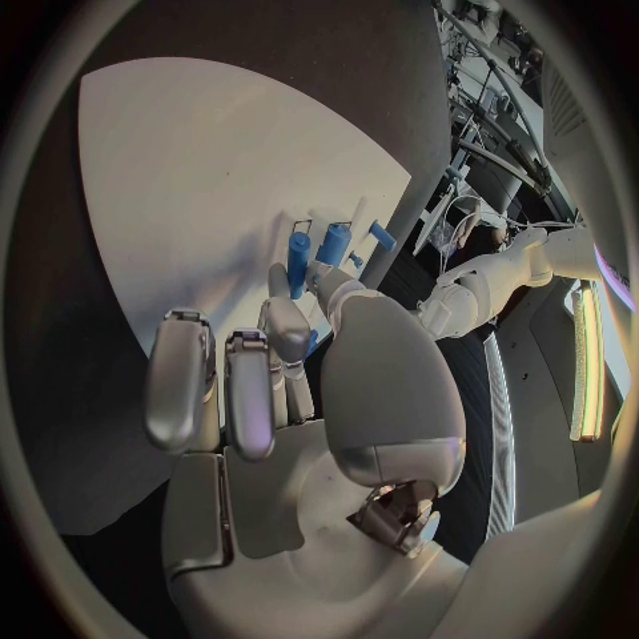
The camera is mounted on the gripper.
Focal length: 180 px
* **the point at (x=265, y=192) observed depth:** 9.7 centimeters
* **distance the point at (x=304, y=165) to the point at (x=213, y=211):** 6.4 centimeters
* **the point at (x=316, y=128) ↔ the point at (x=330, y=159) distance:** 2.8 centimeters
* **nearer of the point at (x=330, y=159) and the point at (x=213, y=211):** the point at (x=213, y=211)
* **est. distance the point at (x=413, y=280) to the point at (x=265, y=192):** 233.4 centimeters
